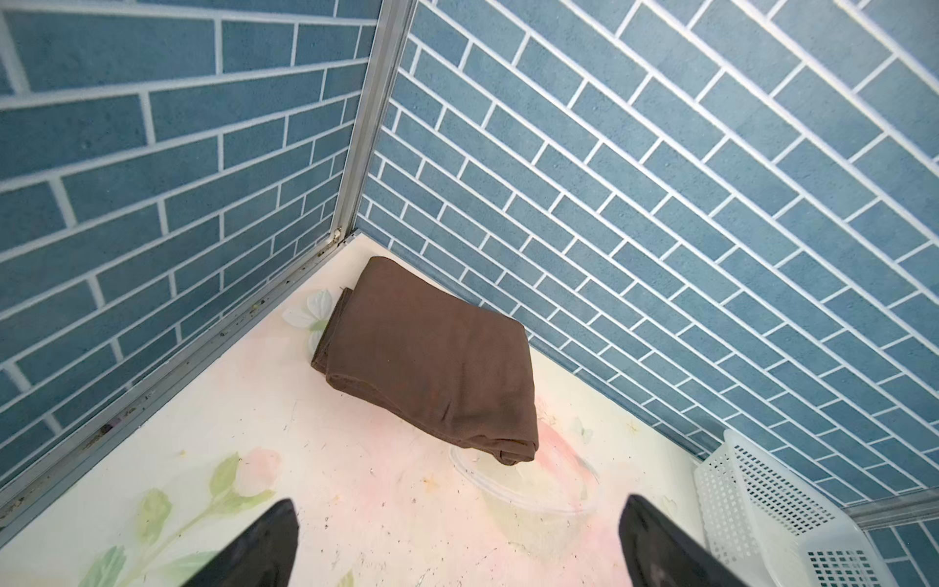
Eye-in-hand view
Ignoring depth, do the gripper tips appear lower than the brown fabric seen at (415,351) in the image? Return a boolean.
True
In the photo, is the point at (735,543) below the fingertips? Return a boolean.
True
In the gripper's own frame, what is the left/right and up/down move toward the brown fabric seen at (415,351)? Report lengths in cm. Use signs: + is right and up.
-5.7, -16.8
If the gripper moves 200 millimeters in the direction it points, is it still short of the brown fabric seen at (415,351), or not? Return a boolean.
True
